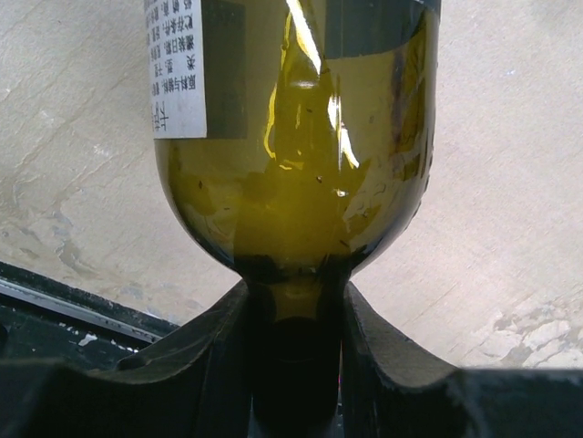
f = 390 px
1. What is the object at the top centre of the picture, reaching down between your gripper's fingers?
A glass wine bottle
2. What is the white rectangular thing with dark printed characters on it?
A bottle label
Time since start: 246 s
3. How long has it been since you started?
It has been 246 seconds since I started.
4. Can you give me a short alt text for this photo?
A robot's black gripper holds a green glass bottle by the neck above a worn, pale surface.
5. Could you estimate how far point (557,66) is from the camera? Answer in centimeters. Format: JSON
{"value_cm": 22.1}
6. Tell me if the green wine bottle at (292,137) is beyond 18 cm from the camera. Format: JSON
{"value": false}
